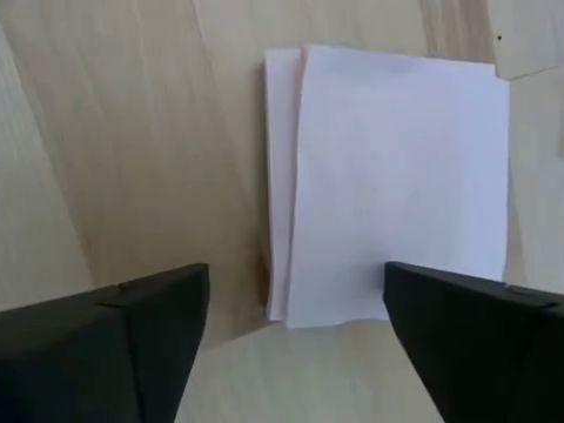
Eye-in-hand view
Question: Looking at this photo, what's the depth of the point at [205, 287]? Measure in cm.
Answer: 9.0 cm

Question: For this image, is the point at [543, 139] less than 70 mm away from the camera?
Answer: No

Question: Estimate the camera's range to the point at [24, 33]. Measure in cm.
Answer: 7.6 cm

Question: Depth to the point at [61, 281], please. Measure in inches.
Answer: 3.3 in

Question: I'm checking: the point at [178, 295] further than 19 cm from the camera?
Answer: No

